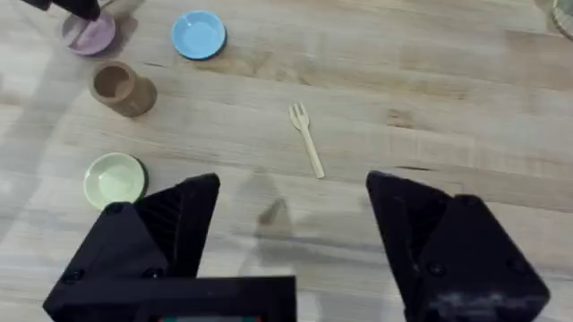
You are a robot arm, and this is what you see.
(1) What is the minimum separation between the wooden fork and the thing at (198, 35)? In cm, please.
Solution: 13.4
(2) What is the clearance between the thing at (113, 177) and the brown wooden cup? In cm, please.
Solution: 4.9
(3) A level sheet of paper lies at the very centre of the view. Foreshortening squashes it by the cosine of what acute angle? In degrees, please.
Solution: 11
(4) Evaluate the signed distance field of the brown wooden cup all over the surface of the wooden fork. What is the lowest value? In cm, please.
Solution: 19.0
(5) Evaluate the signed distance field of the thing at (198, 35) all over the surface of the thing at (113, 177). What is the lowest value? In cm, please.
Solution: 16.3
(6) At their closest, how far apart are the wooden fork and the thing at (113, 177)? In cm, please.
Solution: 21.1
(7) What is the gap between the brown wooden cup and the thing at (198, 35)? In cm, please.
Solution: 6.2
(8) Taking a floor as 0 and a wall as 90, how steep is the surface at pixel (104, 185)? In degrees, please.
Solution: 3
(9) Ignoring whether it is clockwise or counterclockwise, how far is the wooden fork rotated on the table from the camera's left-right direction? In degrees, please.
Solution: 67
